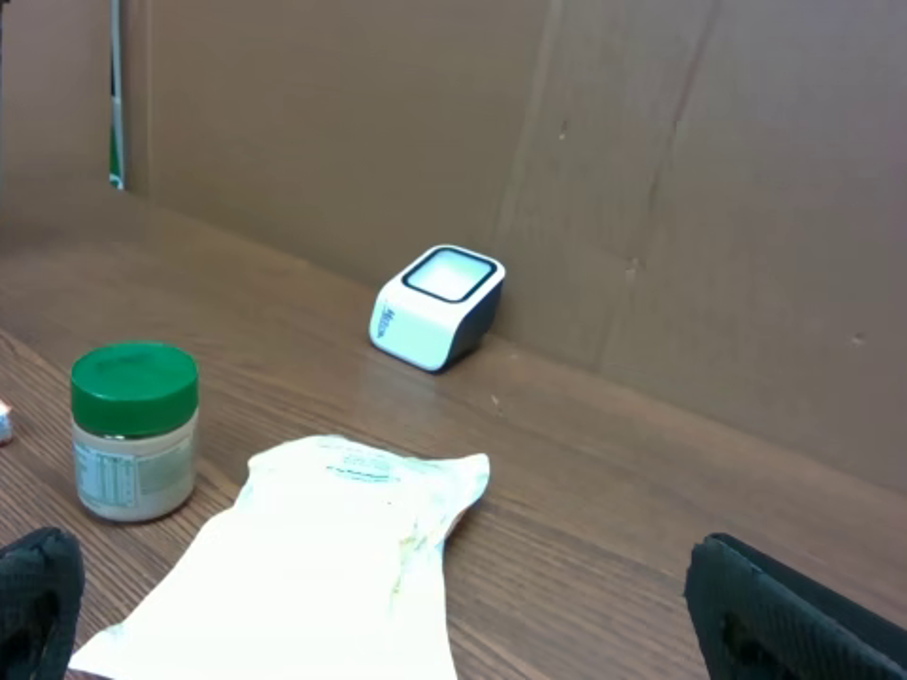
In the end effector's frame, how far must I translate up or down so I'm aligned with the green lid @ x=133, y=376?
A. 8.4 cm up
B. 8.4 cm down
B

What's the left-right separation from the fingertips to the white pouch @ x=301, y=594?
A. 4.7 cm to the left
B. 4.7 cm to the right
A

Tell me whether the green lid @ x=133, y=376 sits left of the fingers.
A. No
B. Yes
B

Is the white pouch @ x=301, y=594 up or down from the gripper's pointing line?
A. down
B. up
A

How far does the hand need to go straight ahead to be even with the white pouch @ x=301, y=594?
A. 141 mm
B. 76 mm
A

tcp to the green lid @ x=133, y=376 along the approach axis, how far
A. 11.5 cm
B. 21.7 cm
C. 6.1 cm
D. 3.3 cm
B

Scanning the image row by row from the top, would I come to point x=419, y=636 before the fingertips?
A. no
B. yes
A

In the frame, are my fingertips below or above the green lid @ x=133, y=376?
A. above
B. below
B

